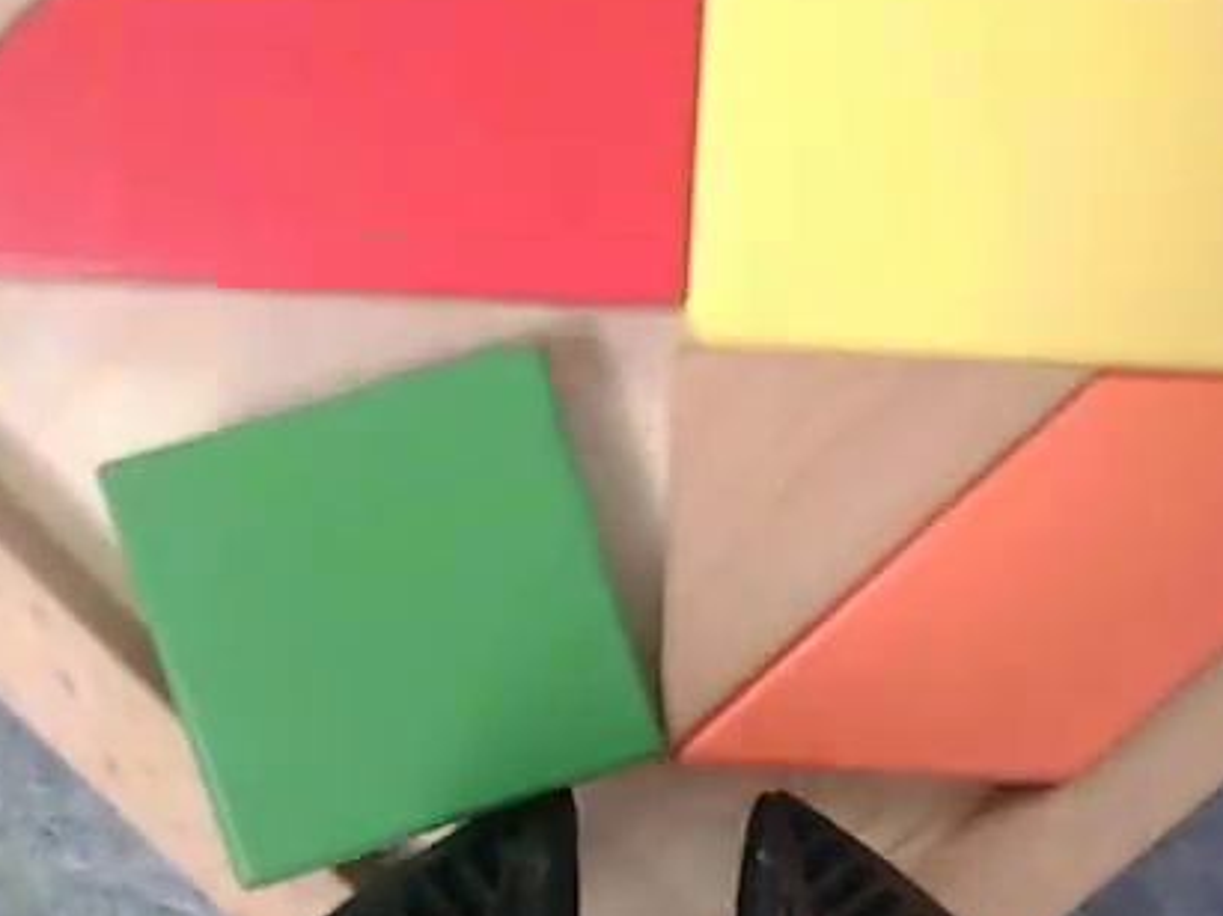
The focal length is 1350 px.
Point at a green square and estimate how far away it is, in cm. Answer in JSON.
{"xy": [382, 608], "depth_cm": 11.9}
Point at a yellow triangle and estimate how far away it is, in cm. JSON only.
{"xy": [1034, 147], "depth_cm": 11.8}
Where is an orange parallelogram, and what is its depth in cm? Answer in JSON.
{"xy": [1096, 578], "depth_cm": 12.4}
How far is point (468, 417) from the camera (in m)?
0.12
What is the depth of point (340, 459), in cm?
11.7
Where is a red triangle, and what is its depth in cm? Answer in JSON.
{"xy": [337, 84], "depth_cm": 11.6}
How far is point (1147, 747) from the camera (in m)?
0.13
